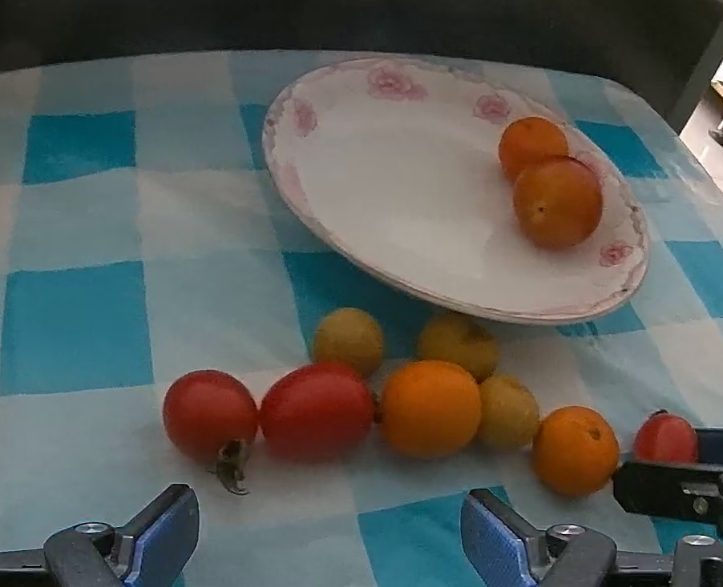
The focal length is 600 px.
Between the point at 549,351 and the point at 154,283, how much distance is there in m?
0.161

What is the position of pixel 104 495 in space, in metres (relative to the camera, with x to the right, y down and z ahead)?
(-0.077, 0.059, 0.161)

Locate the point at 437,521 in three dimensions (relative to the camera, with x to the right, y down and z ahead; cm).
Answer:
(2.5, 7.3, 18.3)

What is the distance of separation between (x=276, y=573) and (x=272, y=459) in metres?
0.038

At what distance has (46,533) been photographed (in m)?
0.147

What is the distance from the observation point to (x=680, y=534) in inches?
7.76

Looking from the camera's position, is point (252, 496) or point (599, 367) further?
point (599, 367)

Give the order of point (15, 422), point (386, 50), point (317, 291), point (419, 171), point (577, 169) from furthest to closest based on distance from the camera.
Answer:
point (386, 50)
point (419, 171)
point (577, 169)
point (317, 291)
point (15, 422)

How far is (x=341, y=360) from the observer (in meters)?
0.199

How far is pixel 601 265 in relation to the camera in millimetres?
262

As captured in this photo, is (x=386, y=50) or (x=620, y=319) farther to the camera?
(x=386, y=50)

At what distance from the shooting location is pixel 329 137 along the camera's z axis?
0.283 meters

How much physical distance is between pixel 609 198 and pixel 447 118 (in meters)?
0.097

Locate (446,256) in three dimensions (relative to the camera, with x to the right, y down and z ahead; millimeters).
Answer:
(36, -16, 256)

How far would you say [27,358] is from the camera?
0.183 m

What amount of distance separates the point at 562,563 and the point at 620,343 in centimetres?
19.3

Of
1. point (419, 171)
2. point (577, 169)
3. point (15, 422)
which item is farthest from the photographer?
point (419, 171)

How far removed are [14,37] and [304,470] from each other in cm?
28.6

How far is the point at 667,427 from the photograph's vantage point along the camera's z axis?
0.205 m

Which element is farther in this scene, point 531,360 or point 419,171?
point 419,171

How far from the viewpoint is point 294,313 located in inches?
8.86

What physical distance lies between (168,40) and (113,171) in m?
0.112

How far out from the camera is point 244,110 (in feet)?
1.006
